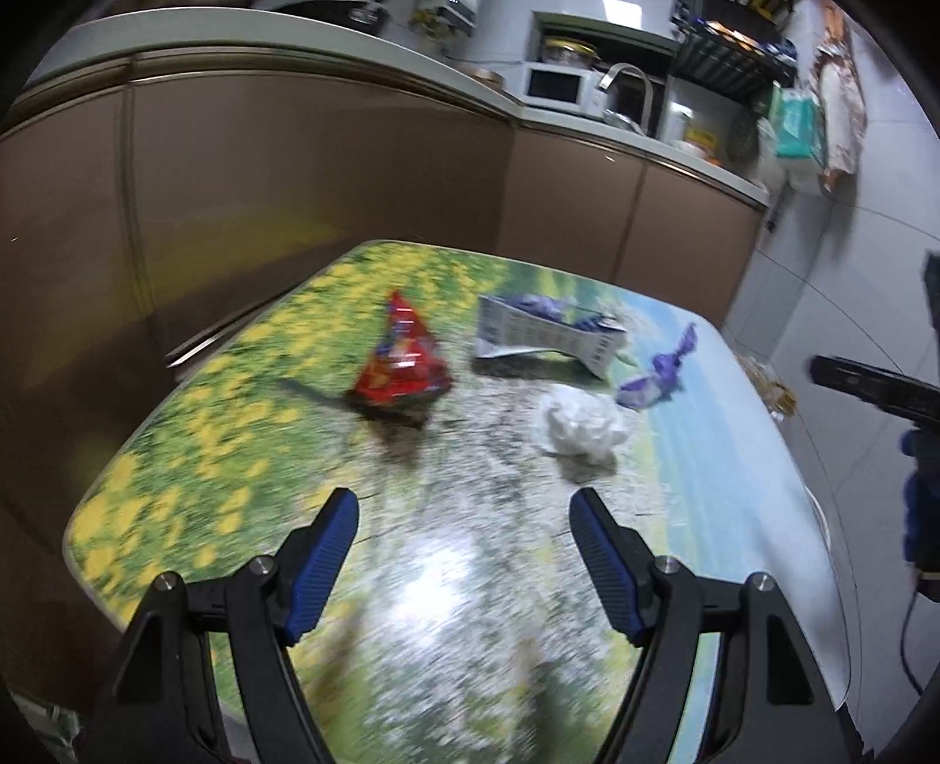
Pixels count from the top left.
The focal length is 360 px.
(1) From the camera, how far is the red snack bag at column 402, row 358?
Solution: ~20.2 cm.
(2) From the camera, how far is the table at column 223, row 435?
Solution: ~20.7 cm.
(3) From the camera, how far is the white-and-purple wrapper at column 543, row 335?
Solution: ~28.4 cm.
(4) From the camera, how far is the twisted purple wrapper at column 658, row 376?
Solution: ~29.1 cm.
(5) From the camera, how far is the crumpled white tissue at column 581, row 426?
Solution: ~21.8 cm.
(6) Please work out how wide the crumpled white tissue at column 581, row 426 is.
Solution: ~4.6 cm.
